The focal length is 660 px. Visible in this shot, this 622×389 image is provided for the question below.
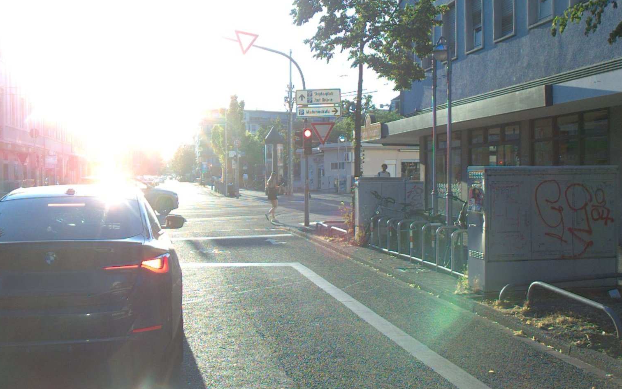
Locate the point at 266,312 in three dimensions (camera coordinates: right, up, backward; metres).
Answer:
(-0.52, -1.32, -7.78)

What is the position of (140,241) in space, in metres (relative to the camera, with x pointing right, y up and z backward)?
(-1.23, -0.32, -4.75)

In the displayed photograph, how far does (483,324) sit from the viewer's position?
7517 mm

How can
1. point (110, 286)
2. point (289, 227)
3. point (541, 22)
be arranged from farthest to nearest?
point (289, 227)
point (541, 22)
point (110, 286)

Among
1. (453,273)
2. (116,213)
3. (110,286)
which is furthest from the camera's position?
(453,273)

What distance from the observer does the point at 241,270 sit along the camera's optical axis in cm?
1140

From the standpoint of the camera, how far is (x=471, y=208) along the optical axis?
919cm

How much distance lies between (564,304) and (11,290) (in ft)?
20.1

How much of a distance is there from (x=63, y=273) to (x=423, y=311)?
473 centimetres

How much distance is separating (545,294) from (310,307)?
10.5 feet

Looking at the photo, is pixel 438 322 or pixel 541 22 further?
pixel 541 22

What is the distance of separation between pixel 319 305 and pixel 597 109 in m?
9.22

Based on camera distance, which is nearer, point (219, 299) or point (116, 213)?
point (116, 213)

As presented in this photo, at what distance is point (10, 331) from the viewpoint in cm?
429

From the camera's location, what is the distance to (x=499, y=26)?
1874 centimetres

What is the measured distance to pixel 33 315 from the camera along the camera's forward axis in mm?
4386

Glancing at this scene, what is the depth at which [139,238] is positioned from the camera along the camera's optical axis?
190 inches

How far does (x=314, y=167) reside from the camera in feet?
222

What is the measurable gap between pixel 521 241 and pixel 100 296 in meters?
6.20

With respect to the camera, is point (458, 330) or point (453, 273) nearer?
point (458, 330)

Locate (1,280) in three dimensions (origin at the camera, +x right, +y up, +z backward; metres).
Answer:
(-2.10, -0.55, -4.43)

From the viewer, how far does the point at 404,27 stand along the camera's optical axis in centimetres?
1620

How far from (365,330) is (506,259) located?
295 centimetres
